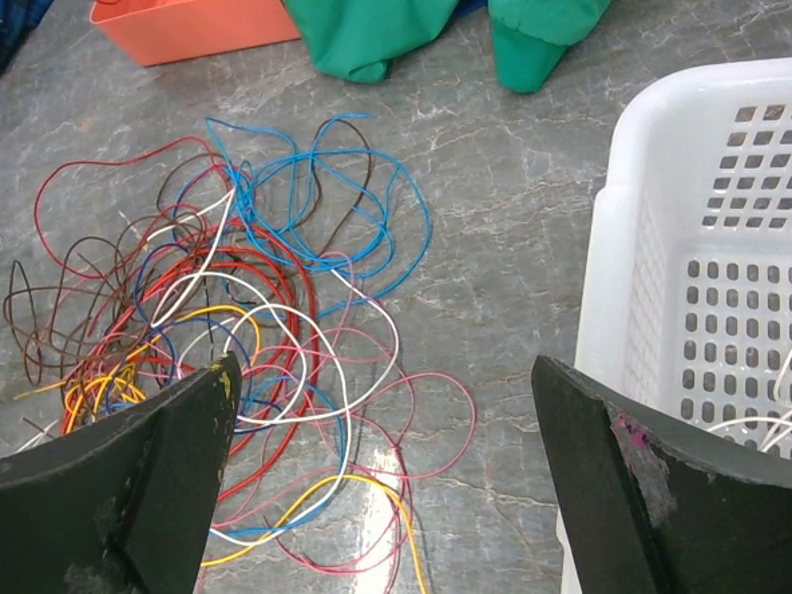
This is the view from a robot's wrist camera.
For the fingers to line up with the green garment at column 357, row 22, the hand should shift 0.8 in left.
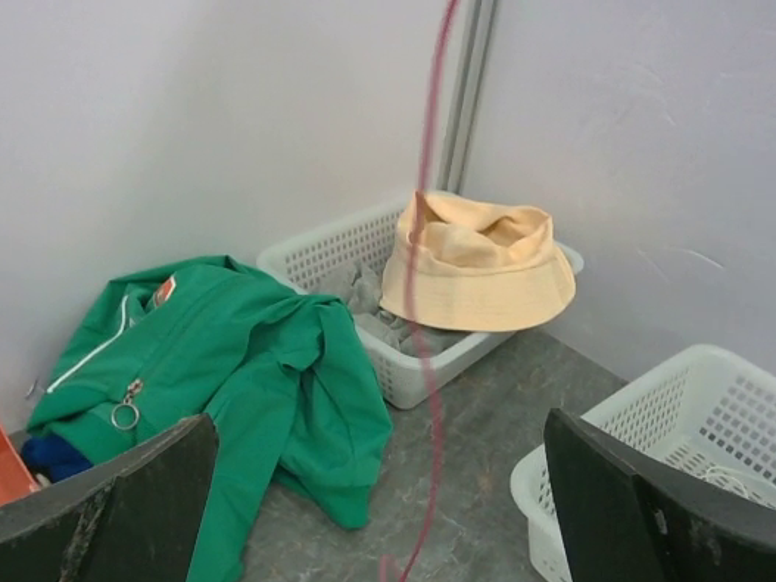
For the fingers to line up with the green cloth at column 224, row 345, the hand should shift 5.2 in left.
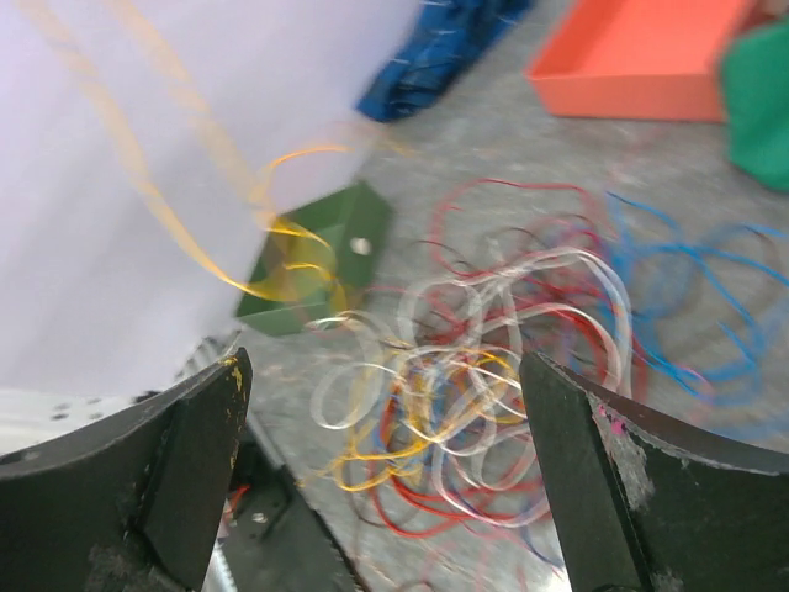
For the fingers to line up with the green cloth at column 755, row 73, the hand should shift 10.1 in right.
